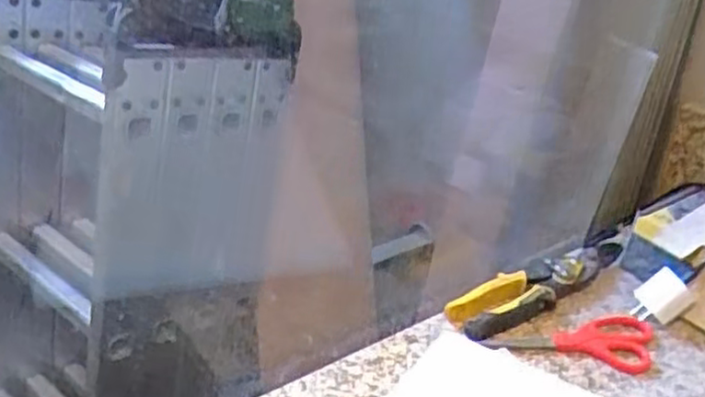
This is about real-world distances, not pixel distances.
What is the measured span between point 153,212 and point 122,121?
127mm

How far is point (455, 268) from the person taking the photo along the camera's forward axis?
79.1 centimetres

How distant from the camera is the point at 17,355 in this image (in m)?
1.245

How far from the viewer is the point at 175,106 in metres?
0.836

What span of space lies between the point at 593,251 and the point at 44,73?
707mm

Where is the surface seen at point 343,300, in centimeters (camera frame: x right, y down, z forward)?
(-0.9, 10.4, 72.9)

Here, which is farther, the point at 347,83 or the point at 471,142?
the point at 347,83

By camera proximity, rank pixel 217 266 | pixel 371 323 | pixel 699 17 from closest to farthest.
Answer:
pixel 371 323
pixel 699 17
pixel 217 266

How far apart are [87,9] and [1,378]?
63.0 cm

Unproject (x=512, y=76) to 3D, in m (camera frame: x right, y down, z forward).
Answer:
(0.220, -0.168, 0.981)

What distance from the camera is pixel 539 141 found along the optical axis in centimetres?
92.4

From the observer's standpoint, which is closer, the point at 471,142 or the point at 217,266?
the point at 217,266

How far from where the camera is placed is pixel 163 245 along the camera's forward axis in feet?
3.042

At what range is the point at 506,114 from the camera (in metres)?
0.971

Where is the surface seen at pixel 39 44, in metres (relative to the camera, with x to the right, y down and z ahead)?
(-0.438, -0.216, 1.031)

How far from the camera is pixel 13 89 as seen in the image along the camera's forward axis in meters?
1.021

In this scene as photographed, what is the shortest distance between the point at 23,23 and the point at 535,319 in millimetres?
798

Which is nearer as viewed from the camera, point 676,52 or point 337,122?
point 676,52

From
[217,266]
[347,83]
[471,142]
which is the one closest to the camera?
[217,266]

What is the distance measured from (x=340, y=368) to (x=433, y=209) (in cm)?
34.2

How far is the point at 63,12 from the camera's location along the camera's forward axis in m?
1.078

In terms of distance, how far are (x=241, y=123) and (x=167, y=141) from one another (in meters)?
0.095

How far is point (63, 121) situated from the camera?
3.328ft
